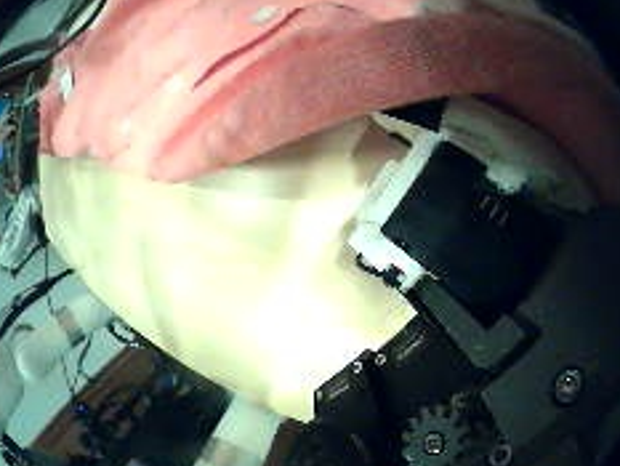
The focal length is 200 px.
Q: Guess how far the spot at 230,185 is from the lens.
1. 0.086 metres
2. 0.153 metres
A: 2
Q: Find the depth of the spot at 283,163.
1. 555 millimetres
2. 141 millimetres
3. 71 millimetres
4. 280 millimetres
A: 2
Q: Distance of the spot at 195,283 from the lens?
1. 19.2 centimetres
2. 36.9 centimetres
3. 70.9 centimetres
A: 1
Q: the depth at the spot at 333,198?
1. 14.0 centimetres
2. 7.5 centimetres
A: 1
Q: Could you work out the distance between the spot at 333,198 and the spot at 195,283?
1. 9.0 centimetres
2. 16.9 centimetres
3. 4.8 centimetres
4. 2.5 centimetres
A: 2
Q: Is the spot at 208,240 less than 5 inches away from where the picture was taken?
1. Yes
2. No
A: 2
